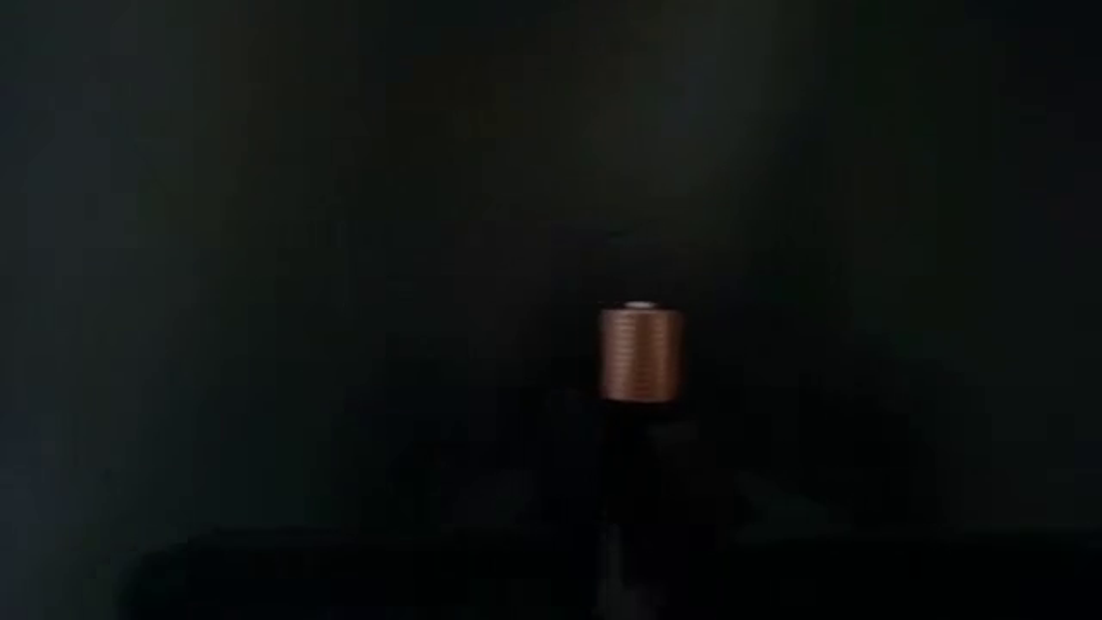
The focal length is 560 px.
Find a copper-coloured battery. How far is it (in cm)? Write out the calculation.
Position in the image: (641, 326)
Edge pixels: (642, 302), (642, 402)
Apparent size = 402 - 302 = 100 px
Actual size: about 1.7 cm
Distance from the camera = focal length * actual size / apparent size = 560 * 1.7 / 100 = 9.5 cm
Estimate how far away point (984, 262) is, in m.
0.10
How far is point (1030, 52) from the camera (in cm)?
9.3
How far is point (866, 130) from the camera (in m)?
0.10
